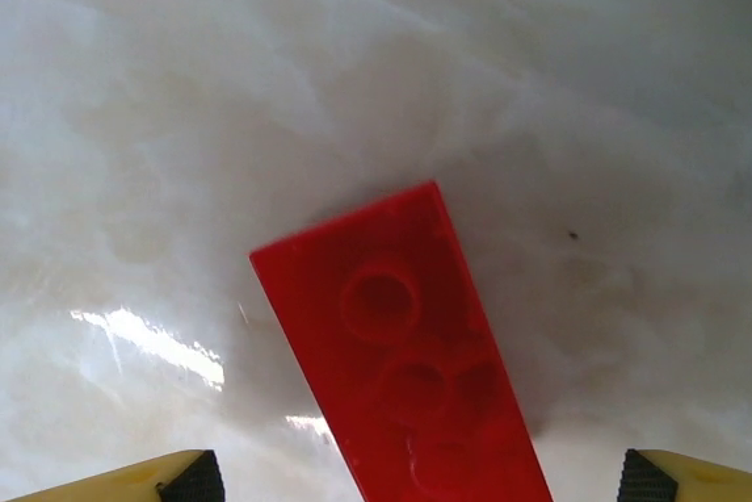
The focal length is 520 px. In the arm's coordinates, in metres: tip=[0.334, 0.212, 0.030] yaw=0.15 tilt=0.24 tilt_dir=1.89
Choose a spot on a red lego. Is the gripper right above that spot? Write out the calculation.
Red lego: at (404, 375)
Spot straight below the gripper: (423, 476)
Error right in the picture ≈ -0.003 m
Error up in the picture ≈ 0.021 m
Picture right, in the arm's axes = (cos(yaw), sin(yaw)) = (cos(0.15), sin(0.15)) = (0.989, 0.149)
Picture up, in the arm's axes = (-sin(yaw), cos(yaw)) = (-0.149, 0.989)
Move = error right * picture right + error up * picture up = -0.003 * (0.989, 0.149) + 0.021 * (-0.149, 0.989) = (-0.006, 0.020) m
Goal = tip + move = (0.334, 0.212) + (-0.006, 0.020) = (0.328, 0.232) m
Length of the move = sqrt((-0.006)^2 + 0.020^2) = 0.021 m
Lined up (within 0.02 m)? 0.021 >= 0.02, so no
